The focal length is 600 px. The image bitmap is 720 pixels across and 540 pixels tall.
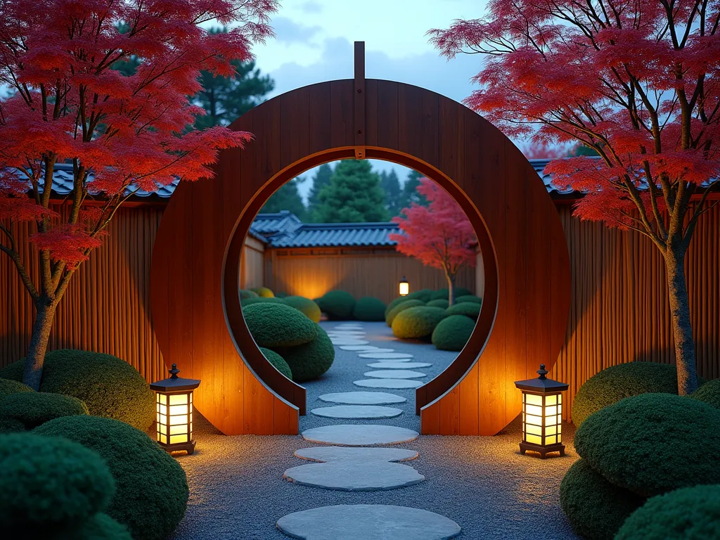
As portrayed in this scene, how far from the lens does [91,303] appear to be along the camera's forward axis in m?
5.81

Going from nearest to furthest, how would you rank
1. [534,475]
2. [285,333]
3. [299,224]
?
[534,475] < [285,333] < [299,224]

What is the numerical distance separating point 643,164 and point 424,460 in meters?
2.97

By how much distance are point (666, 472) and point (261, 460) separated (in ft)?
9.54

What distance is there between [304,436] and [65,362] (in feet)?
6.96

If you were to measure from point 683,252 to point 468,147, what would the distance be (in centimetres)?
198

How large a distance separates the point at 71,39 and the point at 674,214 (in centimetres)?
462

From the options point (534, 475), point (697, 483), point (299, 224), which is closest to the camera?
point (697, 483)

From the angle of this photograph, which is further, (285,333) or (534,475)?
(285,333)

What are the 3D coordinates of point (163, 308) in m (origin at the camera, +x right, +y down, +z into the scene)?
(-1.81, 0.35, 5.53)

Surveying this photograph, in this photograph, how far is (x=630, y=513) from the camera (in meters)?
3.07

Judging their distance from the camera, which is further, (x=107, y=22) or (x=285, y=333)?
(x=285, y=333)

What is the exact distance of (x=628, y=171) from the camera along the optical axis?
5.06 metres

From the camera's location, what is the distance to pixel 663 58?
4.06m

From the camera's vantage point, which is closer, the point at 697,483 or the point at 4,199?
the point at 697,483

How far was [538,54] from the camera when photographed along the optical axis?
450 centimetres

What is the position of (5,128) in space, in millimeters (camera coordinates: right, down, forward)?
(-2268, -908, 3842)

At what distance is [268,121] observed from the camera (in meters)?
5.48

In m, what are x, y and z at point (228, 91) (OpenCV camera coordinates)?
(-5.47, -7.40, 24.89)

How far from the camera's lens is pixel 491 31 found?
4.94m

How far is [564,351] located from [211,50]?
4159mm

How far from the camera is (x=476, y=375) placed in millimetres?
5438

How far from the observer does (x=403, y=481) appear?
4105 mm
